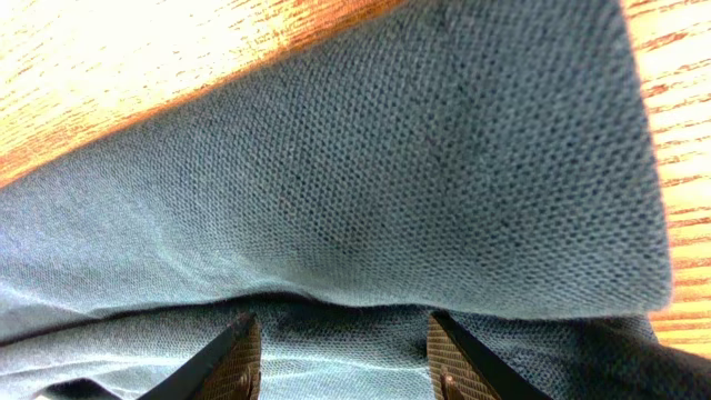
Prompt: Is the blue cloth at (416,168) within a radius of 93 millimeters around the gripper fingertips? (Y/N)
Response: Y

